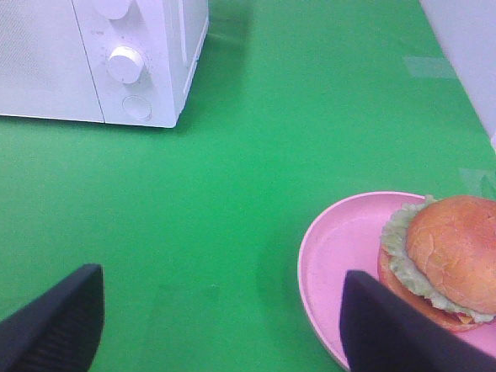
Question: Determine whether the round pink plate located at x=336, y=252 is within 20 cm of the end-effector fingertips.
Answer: nope

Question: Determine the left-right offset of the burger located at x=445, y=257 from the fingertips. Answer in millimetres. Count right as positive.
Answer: 175

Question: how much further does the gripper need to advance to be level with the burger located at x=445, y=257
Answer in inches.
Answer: 7.3

